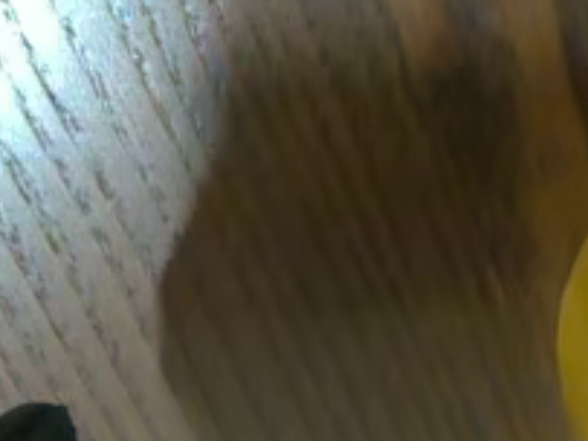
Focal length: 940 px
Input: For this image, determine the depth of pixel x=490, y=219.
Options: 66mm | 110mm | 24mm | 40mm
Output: 110mm
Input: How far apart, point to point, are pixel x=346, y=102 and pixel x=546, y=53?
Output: 23mm
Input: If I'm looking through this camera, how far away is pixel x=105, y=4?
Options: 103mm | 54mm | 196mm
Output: 103mm
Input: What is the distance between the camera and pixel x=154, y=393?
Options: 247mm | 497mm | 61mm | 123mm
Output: 123mm
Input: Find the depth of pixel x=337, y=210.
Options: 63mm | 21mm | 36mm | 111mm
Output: 111mm
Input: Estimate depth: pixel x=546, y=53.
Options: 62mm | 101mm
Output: 101mm
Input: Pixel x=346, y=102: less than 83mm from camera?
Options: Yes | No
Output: No
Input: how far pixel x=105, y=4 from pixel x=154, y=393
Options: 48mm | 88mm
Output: 48mm
